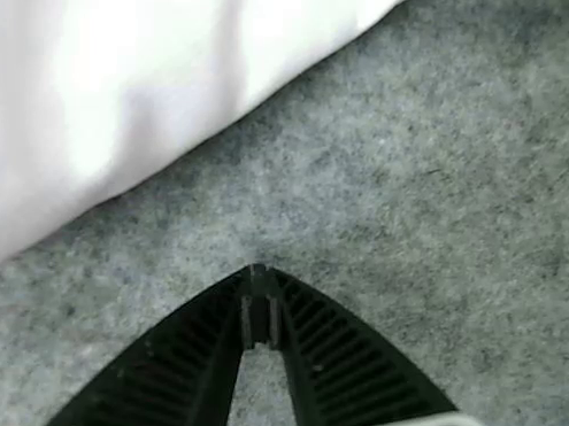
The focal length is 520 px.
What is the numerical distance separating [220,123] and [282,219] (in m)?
0.04

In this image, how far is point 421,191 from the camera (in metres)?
0.12

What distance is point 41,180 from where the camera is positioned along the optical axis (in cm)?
7.7

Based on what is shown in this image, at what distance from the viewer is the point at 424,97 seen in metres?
0.12

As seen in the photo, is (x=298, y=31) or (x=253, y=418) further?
(x=253, y=418)

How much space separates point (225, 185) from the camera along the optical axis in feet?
0.40

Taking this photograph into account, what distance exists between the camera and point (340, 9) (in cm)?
9.3

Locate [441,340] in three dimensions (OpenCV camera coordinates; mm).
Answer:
(39, 32, 131)

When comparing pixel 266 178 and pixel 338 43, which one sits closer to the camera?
pixel 338 43

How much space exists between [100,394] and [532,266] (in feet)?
0.33

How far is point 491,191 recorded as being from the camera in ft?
0.41

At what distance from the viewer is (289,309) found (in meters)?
0.11

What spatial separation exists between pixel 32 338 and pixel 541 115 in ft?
0.43

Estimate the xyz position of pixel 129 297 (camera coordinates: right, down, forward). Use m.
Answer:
(-0.037, 0.020, 0.126)

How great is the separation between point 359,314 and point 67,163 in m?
0.08

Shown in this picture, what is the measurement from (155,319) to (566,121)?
0.11 metres

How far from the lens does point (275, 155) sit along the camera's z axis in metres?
0.12

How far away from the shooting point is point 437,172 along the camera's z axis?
12.3 cm

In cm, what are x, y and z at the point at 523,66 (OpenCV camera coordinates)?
(5.4, -3.3, 11.8)

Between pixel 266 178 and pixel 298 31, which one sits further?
pixel 266 178

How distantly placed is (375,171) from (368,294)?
0.099ft
